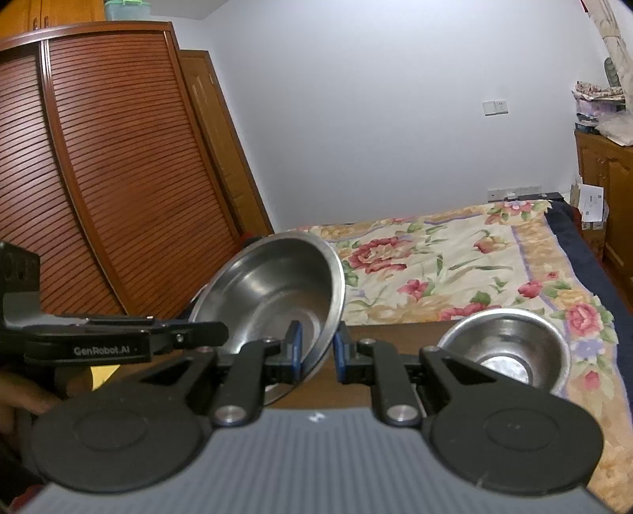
I need to know which of the point at <397, 28> and the point at <332, 70> is farther from the camera.
the point at <332, 70>

Please tell me the depth of the point at <535, 292> as seen from the camera.
around 2.1 feet

distance from camera to the point at <307, 12>?
around 5.1 feet

Estimate how far from the lens the point at <226, 134> is.
around 7.0 feet

Distance between the point at <238, 296> and the point at <535, 292> please
around 2.6 feet

how far away is the point at <213, 79> from the camera in this shot
around 6.6 feet

how far between the point at <226, 134> and the point at <307, 12>
around 3.9 feet

the depth at the point at <238, 296>?
around 0.7 feet

